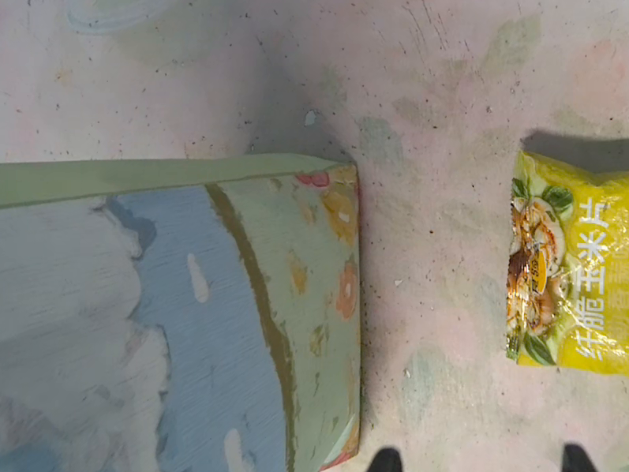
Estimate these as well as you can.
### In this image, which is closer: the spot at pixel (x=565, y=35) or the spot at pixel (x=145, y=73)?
the spot at pixel (x=565, y=35)

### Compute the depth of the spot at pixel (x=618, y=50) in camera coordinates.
283 millimetres

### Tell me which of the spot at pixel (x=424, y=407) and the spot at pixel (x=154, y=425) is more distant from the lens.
the spot at pixel (x=424, y=407)

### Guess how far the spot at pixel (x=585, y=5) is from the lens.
292 millimetres

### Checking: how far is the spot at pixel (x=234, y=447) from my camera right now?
265 millimetres

